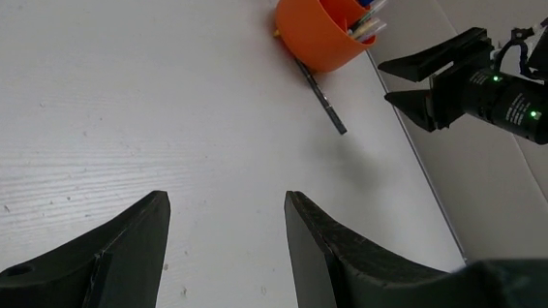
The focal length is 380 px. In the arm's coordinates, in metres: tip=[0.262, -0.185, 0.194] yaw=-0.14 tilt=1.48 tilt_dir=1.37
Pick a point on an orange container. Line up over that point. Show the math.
Orange container: at (317, 37)
Where the gripper would land: (85, 290)
Error right in the image ≈ 0.224 m
Error up in the image ≈ 0.364 m
Image right, in the arm's axes = (cos(yaw), sin(yaw)) = (cos(-0.14), sin(-0.14)) = (0.990, -0.140)
Image up, in the arm's axes = (-sin(yaw), cos(yaw)) = (0.140, 0.990)
Move = error right * image right + error up * image up = 0.224 * (0.990, -0.140) + 0.364 * (0.140, 0.990) = (0.273, 0.329) m
Goal = tip + move = (0.262, -0.185) + (0.273, 0.329) = (0.535, 0.144) m
Distance to move = sqrt(0.273^2 + 0.329^2) = 0.428 m
Already lined up (within 0.02 m)? 0.428 >= 0.02, so no
